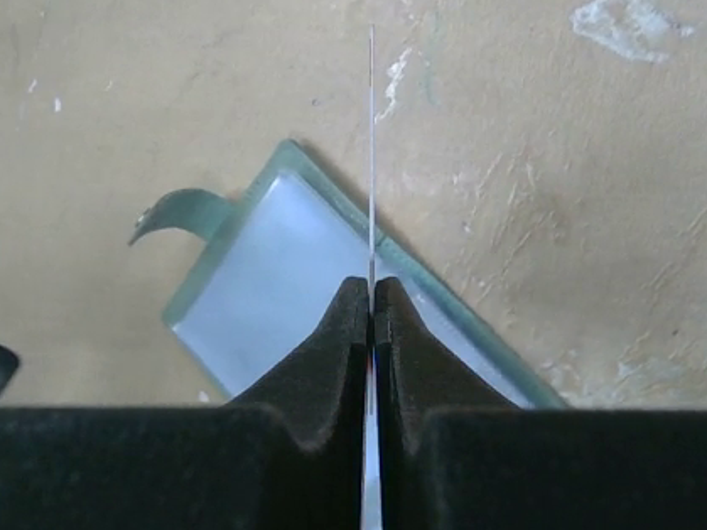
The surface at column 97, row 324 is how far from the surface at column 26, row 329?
It's about 5.4 cm.
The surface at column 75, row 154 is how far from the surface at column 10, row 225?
It's about 6.2 cm.
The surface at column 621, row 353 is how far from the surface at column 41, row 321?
It's about 28.4 cm.
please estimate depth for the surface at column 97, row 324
Its depth is about 33.0 cm.
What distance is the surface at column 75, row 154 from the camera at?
About 32.9 cm from the camera.
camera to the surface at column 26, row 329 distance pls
Roughly 35.6 cm.
